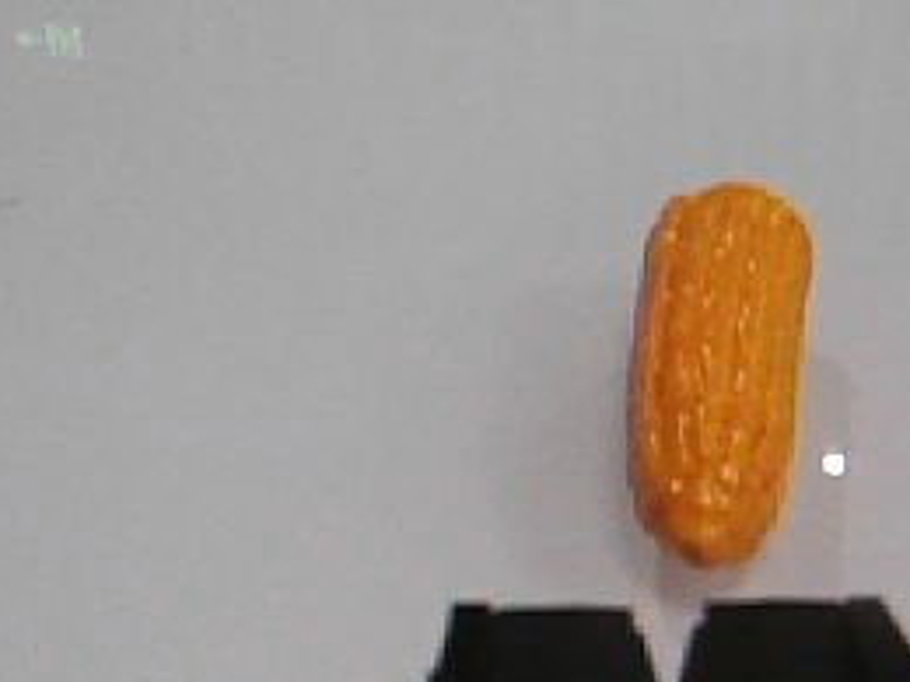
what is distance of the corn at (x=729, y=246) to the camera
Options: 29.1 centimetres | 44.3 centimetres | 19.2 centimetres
44.3 centimetres
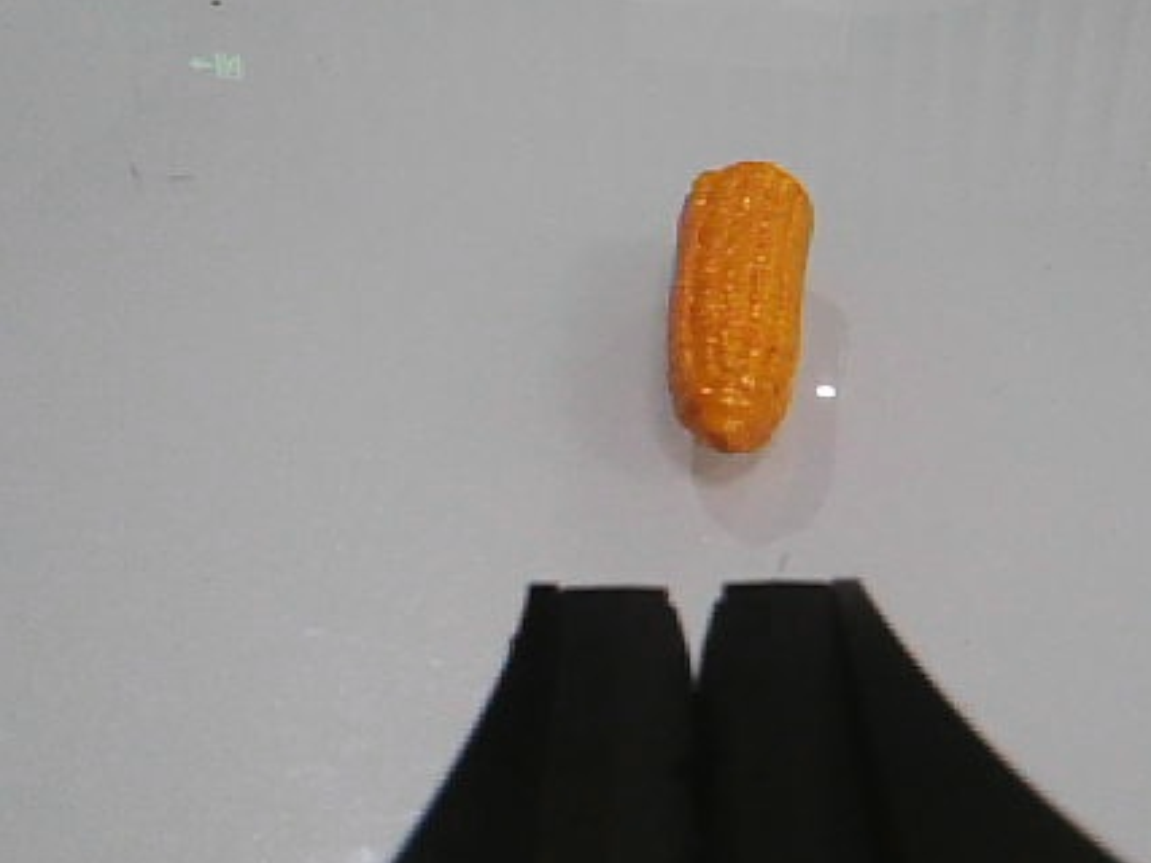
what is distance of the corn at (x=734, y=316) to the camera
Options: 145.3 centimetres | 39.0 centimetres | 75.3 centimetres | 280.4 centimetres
39.0 centimetres
